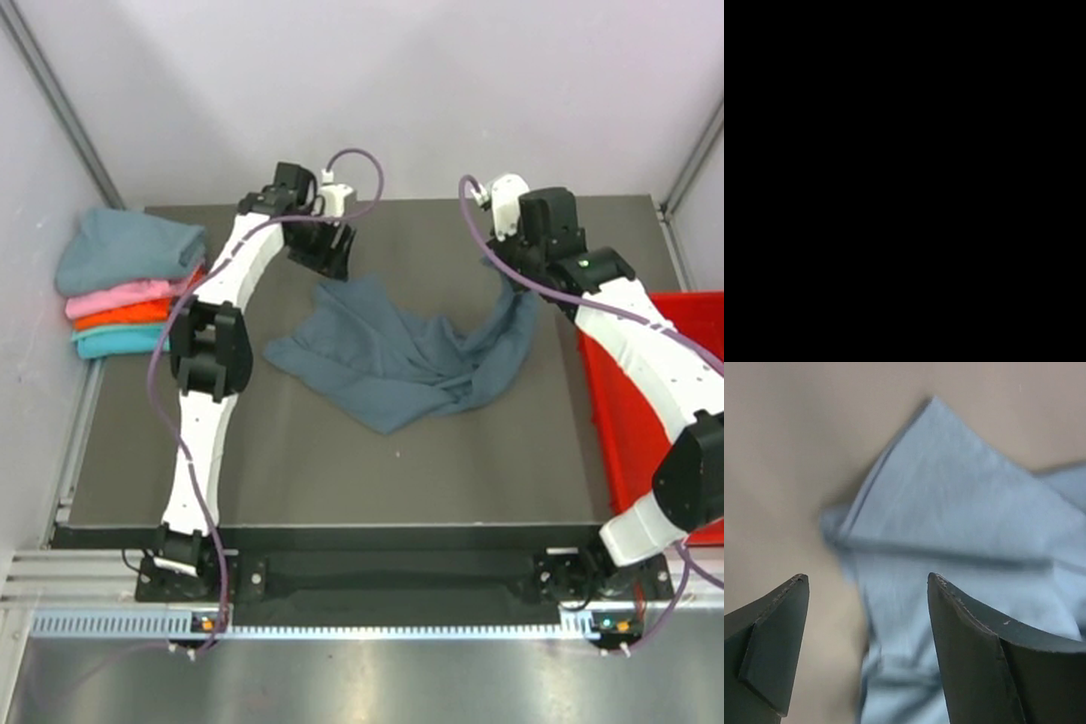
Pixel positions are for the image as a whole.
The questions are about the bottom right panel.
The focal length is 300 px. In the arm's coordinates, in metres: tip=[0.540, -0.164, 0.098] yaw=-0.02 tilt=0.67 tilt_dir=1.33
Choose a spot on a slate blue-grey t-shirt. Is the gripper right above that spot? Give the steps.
Slate blue-grey t-shirt: at (959, 535)
Going straight down, the gripper lands at: (853, 551)
Offset right in the image ~ 0.081 m
Offset up in the image ~ 0.008 m
Image right, in the arm's axes = (cos(yaw), sin(yaw)) = (cos(-0.02), sin(-0.02)) = (1.000, -0.020)
Image up, in the arm's axes = (-sin(yaw), cos(yaw)) = (0.020, 1.000)
Move = offset right * image right + offset up * image up = 0.081 * (1.000, -0.020) + 0.008 * (0.020, 1.000) = (0.081, 0.006) m
Target = tip + move = (0.540, -0.164) + (0.081, 0.006) = (0.621, -0.158) m
Length of the move = sqrt(0.081**2 + 0.006**2) = 0.081 m
Lined up (within 0.02 m)? 0.081 >= 0.02, so no
